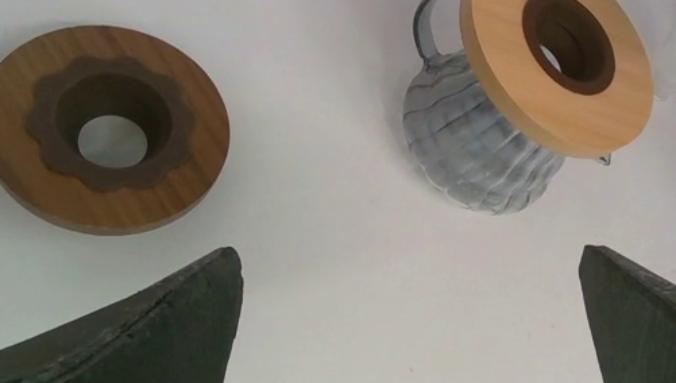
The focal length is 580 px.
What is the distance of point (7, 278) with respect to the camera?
260mm

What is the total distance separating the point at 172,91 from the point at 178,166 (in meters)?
0.039

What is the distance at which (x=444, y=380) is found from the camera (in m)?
0.312

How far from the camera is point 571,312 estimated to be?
359 mm

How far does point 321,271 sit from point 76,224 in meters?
0.117

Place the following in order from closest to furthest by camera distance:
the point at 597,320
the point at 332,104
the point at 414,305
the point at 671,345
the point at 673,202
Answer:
the point at 671,345 < the point at 597,320 < the point at 414,305 < the point at 332,104 < the point at 673,202

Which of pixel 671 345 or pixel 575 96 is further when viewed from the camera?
pixel 575 96

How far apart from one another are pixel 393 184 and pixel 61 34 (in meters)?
0.183

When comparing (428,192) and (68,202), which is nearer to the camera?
(68,202)

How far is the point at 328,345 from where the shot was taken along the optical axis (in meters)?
0.297

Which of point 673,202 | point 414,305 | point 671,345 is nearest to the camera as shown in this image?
point 671,345

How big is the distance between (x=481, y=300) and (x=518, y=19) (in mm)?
162

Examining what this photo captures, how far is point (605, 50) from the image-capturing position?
29.6 cm

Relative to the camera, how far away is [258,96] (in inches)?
13.15

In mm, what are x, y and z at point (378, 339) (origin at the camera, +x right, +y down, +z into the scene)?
(22, 78, 307)

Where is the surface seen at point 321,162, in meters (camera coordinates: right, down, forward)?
(-0.008, -0.016, 0.333)

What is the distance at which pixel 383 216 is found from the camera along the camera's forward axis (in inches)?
13.18

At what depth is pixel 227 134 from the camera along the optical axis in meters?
0.291

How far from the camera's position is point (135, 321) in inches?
3.94

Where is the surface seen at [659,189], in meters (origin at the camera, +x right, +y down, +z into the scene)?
(0.257, -0.002, 0.434)

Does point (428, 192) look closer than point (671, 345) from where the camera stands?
No

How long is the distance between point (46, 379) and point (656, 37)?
573 millimetres

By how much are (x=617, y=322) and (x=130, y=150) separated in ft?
0.799
